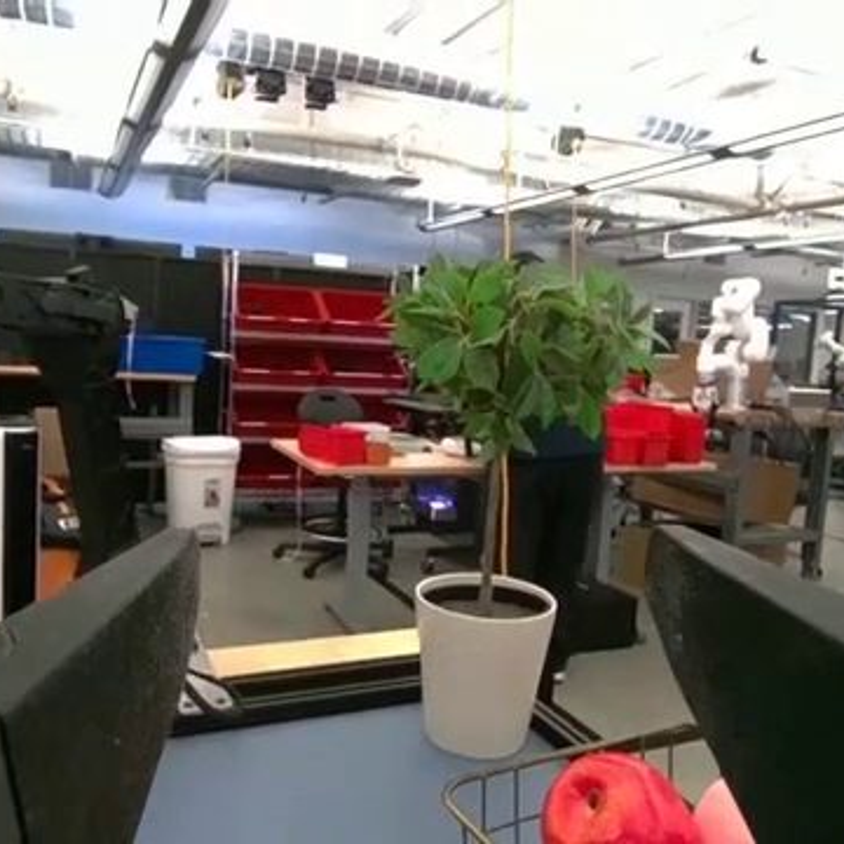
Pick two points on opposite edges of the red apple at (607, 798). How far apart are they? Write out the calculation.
True size: about 7.0 cm
Endpoints: (547, 798), (681, 798)
Size in the image = 681 - 547 = 134 px
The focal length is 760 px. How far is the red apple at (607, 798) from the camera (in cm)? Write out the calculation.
Depth = focal length * true size / size in the image = 760 * 7.0 / 134 = 39.7 cm
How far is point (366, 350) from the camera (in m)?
4.62
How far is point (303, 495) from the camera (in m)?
4.35
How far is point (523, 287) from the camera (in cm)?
63.9
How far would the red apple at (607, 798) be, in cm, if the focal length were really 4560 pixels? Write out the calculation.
Depth = focal length * true size / size in the image = 4560 * 7.0 / 134 = 238.2 cm
